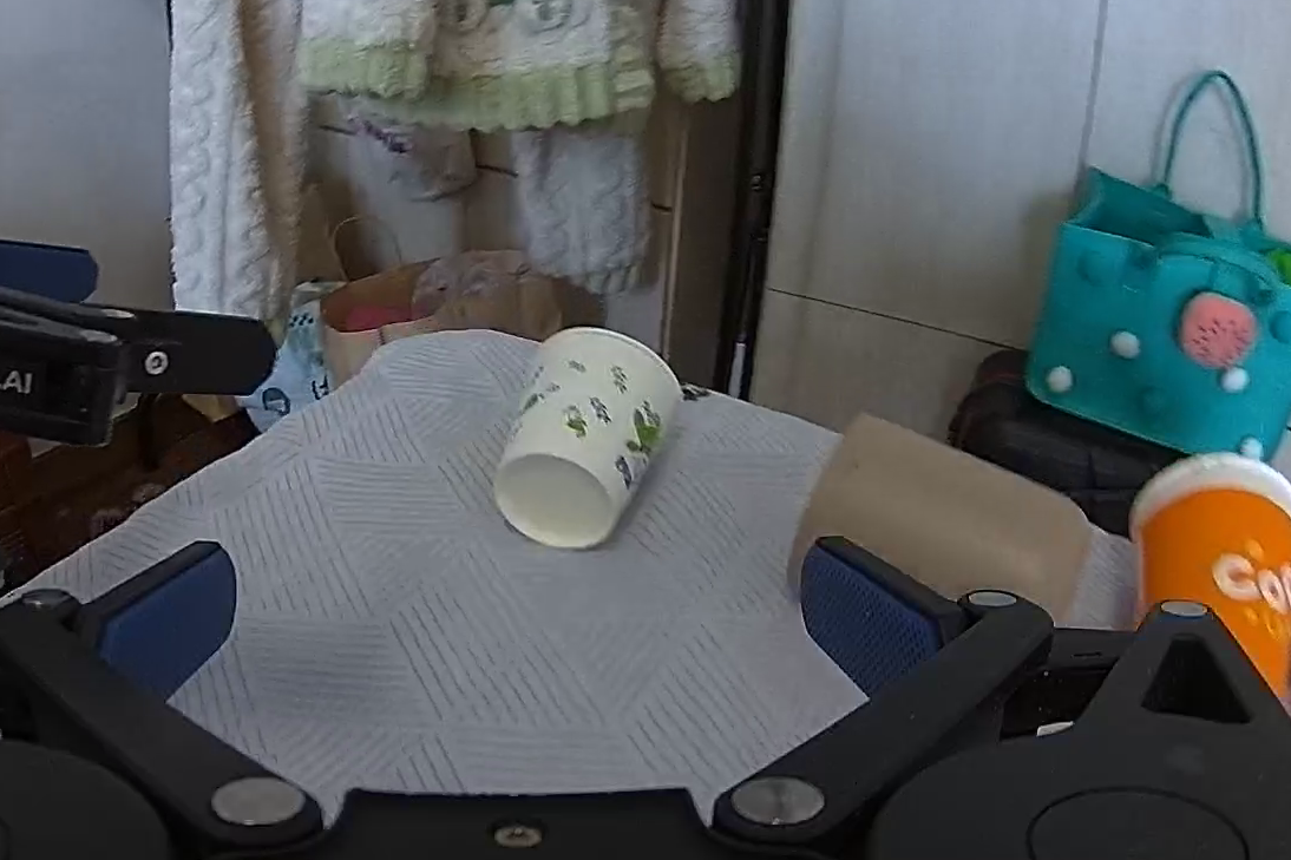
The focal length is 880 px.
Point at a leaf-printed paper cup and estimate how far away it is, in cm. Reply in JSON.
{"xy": [598, 408], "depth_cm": 36.1}
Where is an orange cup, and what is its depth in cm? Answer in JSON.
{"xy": [1221, 530], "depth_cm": 25.4}
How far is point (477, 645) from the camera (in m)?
0.316
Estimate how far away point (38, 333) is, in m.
0.137
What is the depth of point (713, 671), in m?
0.303
